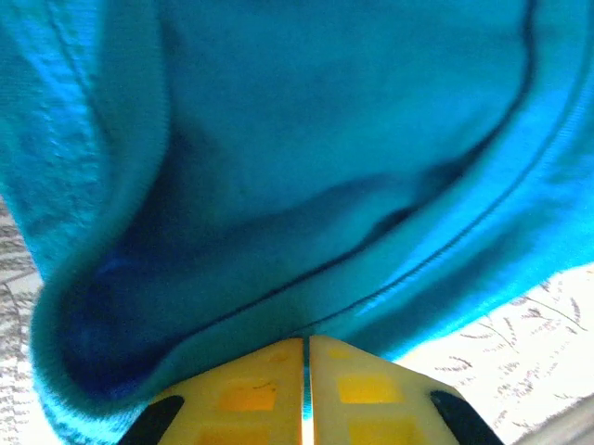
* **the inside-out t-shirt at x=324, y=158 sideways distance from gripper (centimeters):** right by 0.4
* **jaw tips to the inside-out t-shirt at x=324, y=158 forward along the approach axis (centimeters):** 1.6
